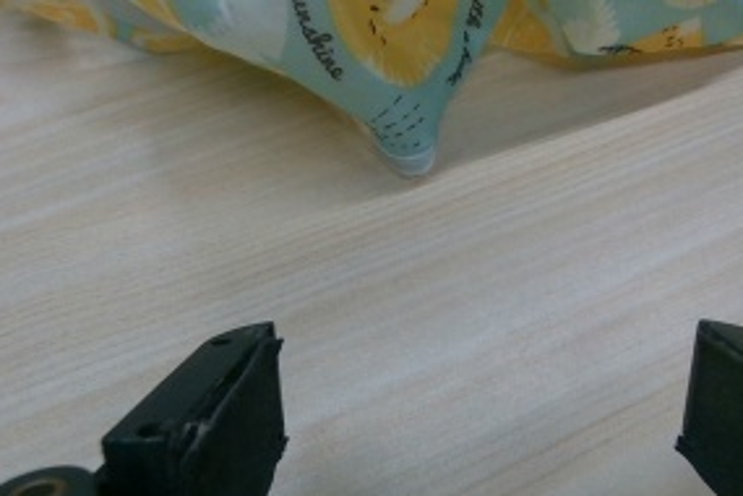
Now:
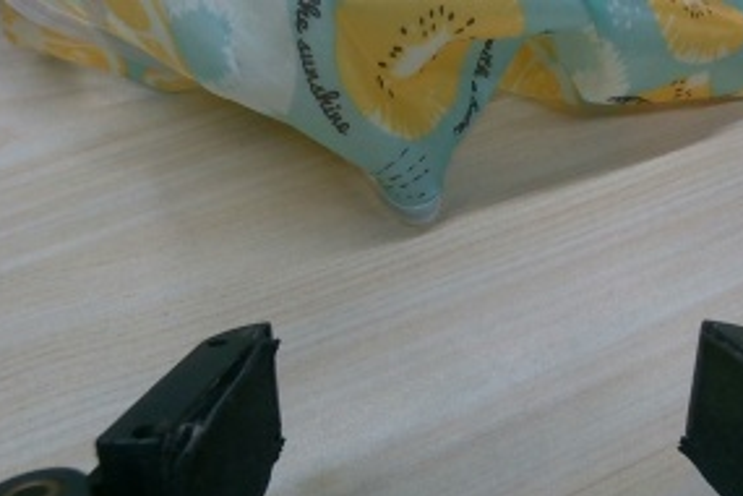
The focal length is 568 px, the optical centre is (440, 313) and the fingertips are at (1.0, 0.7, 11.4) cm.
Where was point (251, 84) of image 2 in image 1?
[242, 29]
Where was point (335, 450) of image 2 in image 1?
[334, 397]
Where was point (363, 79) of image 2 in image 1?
[355, 22]
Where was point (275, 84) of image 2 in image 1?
[266, 28]
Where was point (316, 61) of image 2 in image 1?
[308, 3]
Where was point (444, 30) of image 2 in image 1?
out of view
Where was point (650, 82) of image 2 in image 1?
[641, 29]
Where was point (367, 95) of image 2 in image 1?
[359, 39]
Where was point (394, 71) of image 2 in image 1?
[387, 16]
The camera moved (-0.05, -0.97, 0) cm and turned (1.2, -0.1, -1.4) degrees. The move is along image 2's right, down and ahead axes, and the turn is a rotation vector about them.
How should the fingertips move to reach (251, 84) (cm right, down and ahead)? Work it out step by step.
Match in image 1: (242, 29)
Lens distortion: small
Corrected for the turn = (242, 29) rotated by (-1.2, 0.1, 1.4) degrees = (252, 39)
Disparity in y = 39 - 84 = -45 px
Pixels from centre = 39 - 313 = -274 px
Depth = (focal length * move down - pixels from centre * move ahead) / disparity = (568 * (-0.97) - (-274) * 0) / (-45) = (-550.96 - 0) / (-45) = -550.96 / (-45) = 12.2 cm
Right of the camera = (x - centre x) * depth / focal length = (251 - 440) * 12.2 / 568 = -4.1 cm
Down from the camera = (y - centre y) * depth / focal length = (84 - 313) * 12.2 / 568 = -4.9 cm
From the fingertips = (right, down, depth) - fingertips = (-4.1, -4.9, 12.2) - (1.0, 0.7, 11.4) = (-5.1, -5.6, 0.8) cm
Between the fingers? no
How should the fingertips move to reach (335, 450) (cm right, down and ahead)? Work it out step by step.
Match in image 1: (334, 397)
Lens distortion: small
Corrected for the turn = (334, 397) rotated by (-1.2, 0.1, 1.4) degrees = (333, 407)
Disparity in y = 407 - 450 = -43 px
Pixels from centre = 407 - 313 = 94 px
Depth = (focal length * move down - pixels from centre * move ahead) / disparity = (568 * (-0.97) - 94 * 0) / (-43) = (-550.96 - 0) / (-43) = -550.96 / (-43) = 12.8 cm
Right of the camera = (x - centre x) * depth / focal length = (335 - 440) * 12.8 / 568 = -2.4 cm
Down from the camera = (y - centre y) * depth / focal length = (450 - 313) * 12.8 / 568 = 3.1 cm
From the fingertips = (right, down, depth) - fingertips = (-2.4, 3.1, 12.8) - (1.0, 0.7, 11.4) = (-3.4, 2.4, 1.4) cm
Between the fingers? no
